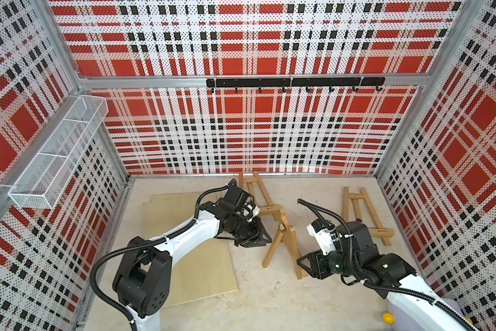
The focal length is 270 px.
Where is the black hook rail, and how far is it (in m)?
(235, 82), 0.898 m
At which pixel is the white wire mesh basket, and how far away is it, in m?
(38, 185), 0.695 m
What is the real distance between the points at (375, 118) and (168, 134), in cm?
83.3
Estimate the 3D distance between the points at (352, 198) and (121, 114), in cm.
98.7
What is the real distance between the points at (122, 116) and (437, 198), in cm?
117.2
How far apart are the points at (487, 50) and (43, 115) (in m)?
1.25
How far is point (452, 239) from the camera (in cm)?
84.6
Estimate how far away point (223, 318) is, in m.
0.84
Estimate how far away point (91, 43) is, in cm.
83.4
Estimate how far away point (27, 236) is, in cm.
71.1
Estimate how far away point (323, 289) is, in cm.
90.3
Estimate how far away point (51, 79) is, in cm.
80.7
